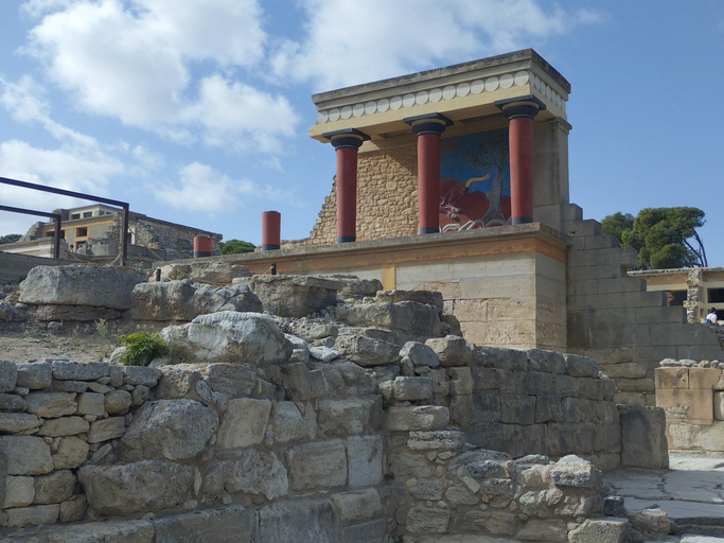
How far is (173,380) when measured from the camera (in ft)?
15.0

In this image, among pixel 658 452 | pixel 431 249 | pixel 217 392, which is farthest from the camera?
pixel 431 249

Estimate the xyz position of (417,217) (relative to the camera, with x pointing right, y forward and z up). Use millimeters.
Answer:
(1262, 17961, 1226)

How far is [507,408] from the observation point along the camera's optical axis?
24.3 feet

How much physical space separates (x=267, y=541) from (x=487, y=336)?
8879 millimetres

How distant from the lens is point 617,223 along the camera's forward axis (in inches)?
1820

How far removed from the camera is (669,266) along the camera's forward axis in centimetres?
4093

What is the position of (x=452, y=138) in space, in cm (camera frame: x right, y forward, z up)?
(198, 1725, 293)

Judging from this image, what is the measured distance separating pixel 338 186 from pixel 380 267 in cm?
325

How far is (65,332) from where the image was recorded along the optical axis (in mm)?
6323

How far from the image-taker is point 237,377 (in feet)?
15.9

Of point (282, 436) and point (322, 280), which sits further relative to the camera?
point (322, 280)

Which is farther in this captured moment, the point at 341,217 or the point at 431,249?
the point at 341,217

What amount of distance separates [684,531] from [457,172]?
1175 centimetres

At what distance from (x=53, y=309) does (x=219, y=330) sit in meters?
2.19

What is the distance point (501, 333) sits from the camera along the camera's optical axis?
13119 millimetres

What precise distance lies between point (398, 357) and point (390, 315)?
94 cm

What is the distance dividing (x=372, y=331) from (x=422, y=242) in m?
7.26

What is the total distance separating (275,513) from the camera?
482 centimetres

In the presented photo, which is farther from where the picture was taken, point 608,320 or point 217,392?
point 608,320

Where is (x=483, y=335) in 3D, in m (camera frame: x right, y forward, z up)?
(2.05, 13.21, -1.08)

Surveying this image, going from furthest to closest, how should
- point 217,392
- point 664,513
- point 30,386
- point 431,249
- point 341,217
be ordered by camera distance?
point 341,217, point 431,249, point 664,513, point 217,392, point 30,386

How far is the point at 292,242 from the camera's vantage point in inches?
784
